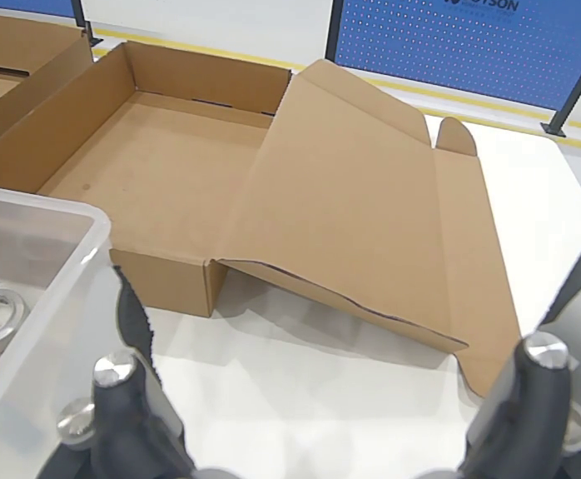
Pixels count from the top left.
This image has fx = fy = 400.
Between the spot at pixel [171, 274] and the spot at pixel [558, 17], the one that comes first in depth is the spot at pixel [171, 274].
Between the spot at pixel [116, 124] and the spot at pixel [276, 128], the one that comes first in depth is the spot at pixel [276, 128].
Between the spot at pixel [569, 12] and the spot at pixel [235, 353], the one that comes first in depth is the spot at pixel [235, 353].
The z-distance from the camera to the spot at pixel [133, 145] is 0.47 meters.
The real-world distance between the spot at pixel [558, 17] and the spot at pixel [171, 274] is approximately 2.53 meters.
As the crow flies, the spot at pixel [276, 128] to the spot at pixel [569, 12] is 2.37 meters.
